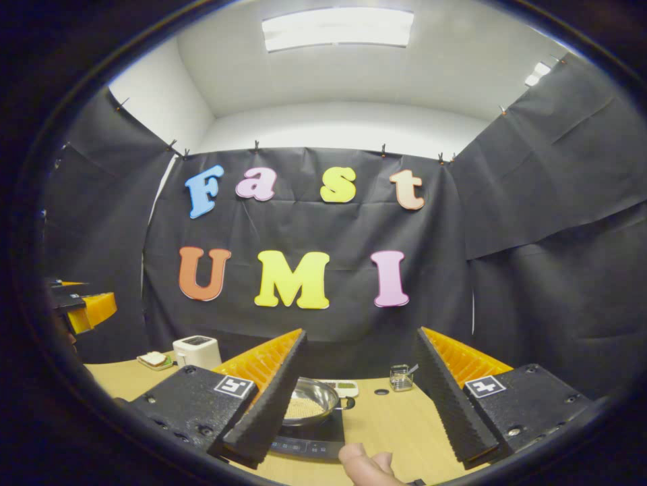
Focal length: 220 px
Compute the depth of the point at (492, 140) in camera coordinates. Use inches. Roughly 32.2 in.
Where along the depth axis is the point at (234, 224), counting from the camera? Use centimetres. Roughly 116.7 cm.
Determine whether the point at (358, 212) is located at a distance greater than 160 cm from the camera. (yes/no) No.
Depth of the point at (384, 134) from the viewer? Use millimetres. Roughly 2237 mm.
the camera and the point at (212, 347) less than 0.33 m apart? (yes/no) No.
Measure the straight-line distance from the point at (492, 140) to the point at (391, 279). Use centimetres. Roughly 107.7 cm.
